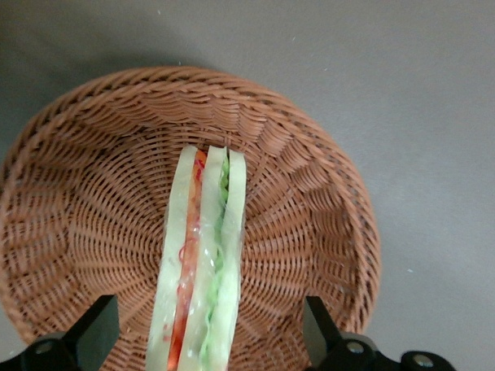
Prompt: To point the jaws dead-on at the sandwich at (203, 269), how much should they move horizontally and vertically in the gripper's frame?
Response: left by 0.8 cm and up by 0.4 cm

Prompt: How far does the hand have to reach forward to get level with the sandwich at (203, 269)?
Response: 3.3 cm

